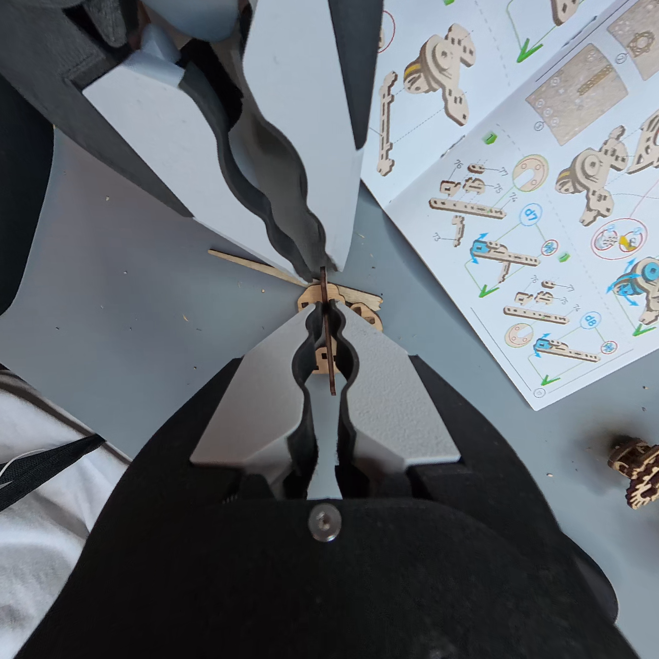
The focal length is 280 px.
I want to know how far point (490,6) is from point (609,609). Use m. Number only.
0.358
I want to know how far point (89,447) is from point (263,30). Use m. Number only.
0.328
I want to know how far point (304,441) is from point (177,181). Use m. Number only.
0.091
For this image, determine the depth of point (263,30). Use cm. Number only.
6.5
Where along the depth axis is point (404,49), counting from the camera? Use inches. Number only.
4.5
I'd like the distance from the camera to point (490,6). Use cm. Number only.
10.7
